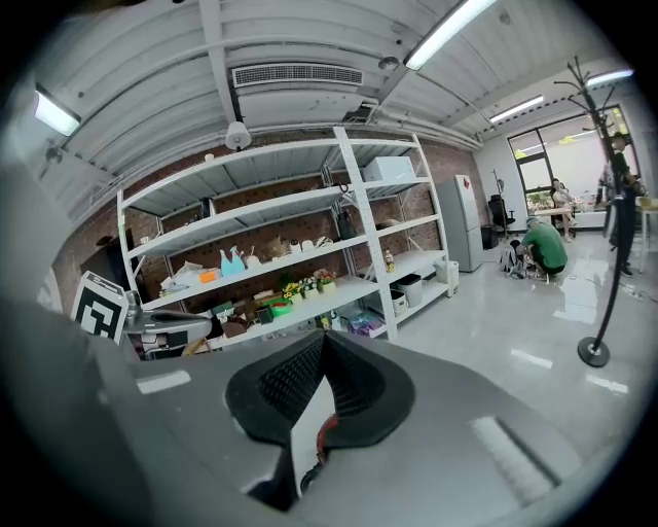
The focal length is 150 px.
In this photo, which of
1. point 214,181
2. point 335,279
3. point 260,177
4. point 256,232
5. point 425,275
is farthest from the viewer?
point 425,275

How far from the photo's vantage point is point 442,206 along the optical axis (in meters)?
2.086

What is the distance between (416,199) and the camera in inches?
87.23

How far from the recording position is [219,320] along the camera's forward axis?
45.23 inches

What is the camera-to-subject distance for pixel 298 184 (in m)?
1.600

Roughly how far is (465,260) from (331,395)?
253.8 centimetres

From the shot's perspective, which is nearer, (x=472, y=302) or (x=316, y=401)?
(x=316, y=401)

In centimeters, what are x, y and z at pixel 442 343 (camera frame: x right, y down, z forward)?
(92.3, 67.2, 103.9)

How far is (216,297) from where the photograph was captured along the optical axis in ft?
4.582

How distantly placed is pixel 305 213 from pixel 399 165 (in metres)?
1.070

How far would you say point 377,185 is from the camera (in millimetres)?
1188

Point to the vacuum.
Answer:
(325, 436)

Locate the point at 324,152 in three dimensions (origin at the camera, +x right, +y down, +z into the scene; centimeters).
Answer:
(-5.9, -97.2, 121.9)

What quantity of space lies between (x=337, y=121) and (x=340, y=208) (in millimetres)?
1183

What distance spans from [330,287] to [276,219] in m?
0.864

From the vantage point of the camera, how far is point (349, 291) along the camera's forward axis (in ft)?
4.106

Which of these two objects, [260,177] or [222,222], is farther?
[260,177]

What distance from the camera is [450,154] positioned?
2647 millimetres
